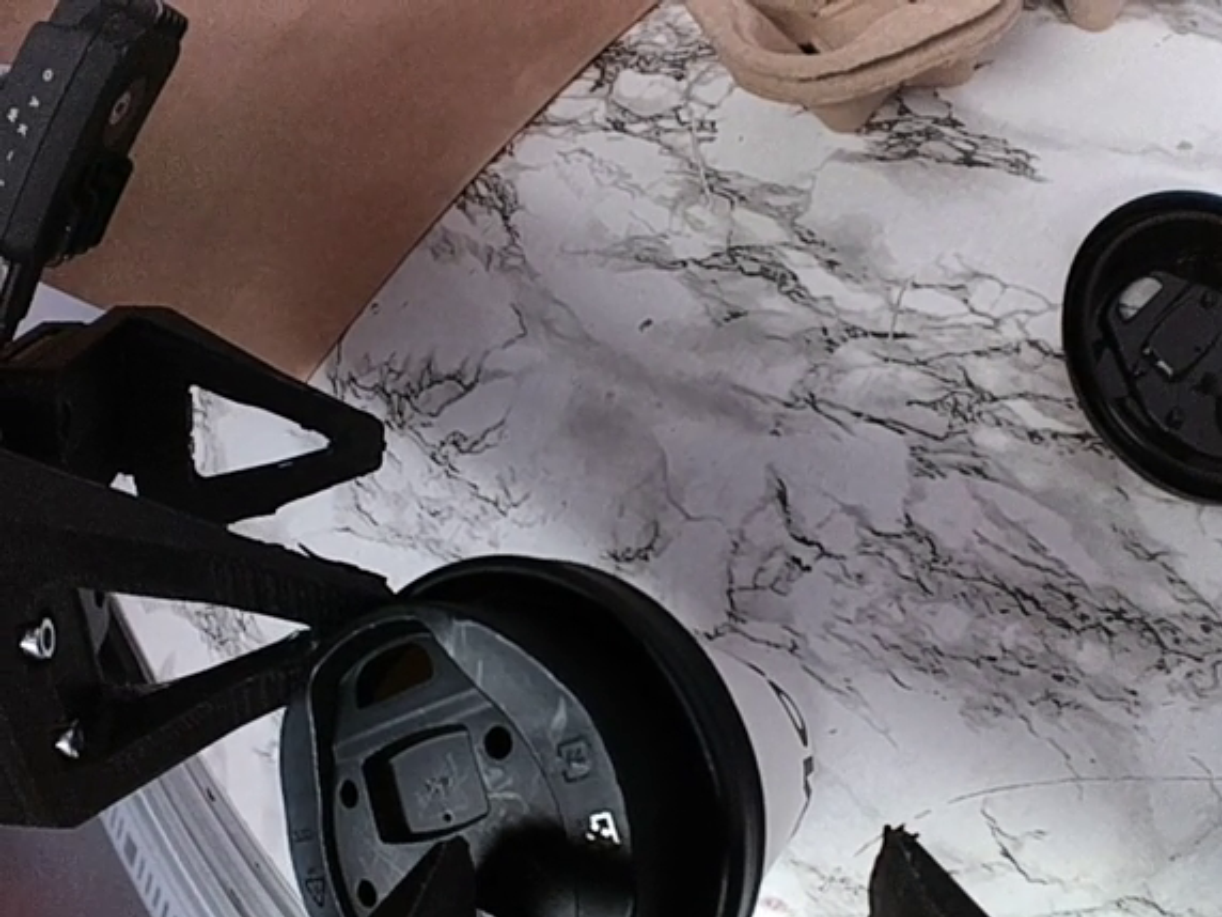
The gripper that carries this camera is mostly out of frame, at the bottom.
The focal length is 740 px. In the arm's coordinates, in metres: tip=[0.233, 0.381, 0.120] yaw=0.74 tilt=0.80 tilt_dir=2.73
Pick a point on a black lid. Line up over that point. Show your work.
Black lid: at (1208, 343)
Where the gripper would land: (674, 880)
Gap right in the picture ≈ 0.124 m
Gap up in the picture ≈ 0.113 m
Picture right, in the arm's axes = (cos(yaw), sin(yaw)) = (cos(0.74), sin(0.74)) = (0.738, 0.674)
Picture up, in the arm's axes = (-sin(yaw), cos(yaw)) = (-0.674, 0.738)
Move = gap right * picture right + gap up * picture up = 0.124 * (0.738, 0.674) + 0.113 * (-0.674, 0.738) = (0.015, 0.167) m
New position = tip + move = (0.233, 0.381) + (0.015, 0.167) = (0.248, 0.548) m
Distance to move = sqrt(0.015^2 + 0.167^2) = 0.168 m
Lined up before the move (within 0.02 m)? 0.168 >= 0.02, so no
